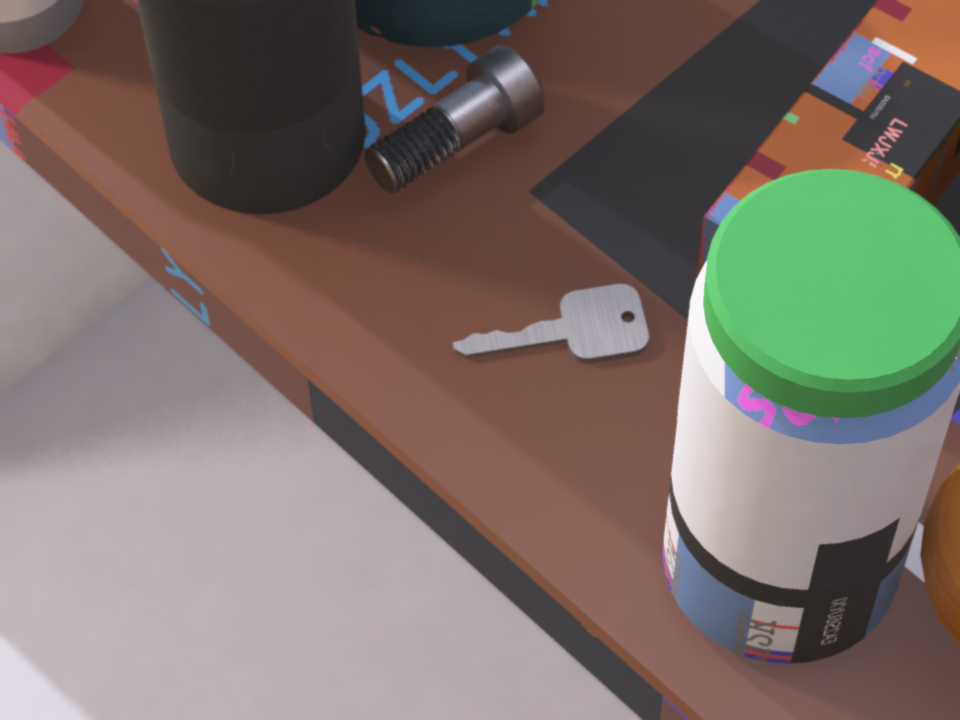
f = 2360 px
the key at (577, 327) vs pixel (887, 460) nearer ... Pixel (887, 460).
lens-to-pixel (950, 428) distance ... 65.9 centimetres.
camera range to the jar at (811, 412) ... 51.1 centimetres.
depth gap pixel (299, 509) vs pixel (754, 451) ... 89.2 centimetres.
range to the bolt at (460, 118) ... 69.3 centimetres.
